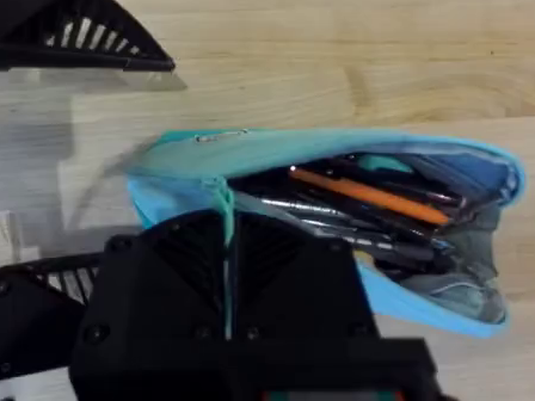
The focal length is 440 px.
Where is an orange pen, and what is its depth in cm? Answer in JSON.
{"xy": [367, 195], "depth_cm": 26.7}
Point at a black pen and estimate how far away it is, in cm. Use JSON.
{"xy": [362, 229], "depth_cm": 27.6}
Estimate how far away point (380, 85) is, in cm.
32.5
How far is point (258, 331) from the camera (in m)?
0.112
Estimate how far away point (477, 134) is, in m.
0.328
